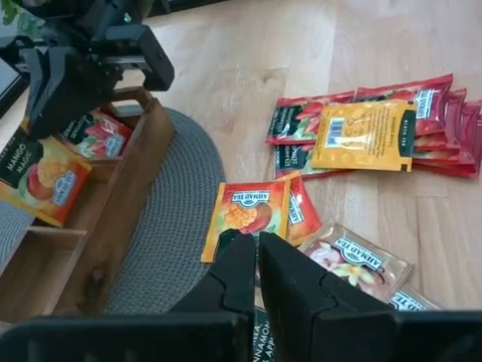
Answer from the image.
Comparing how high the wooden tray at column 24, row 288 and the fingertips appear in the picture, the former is lower.
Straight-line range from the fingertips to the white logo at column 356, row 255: 0.141 m.
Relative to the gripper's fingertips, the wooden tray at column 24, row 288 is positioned 0.181 m left, 0.122 m down and 0.132 m forward.
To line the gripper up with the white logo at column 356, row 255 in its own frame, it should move 0.081 m right and 0.066 m down.
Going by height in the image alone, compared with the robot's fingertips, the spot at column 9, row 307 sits lower.
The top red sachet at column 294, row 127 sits 0.221 m from the gripper's fingertips.
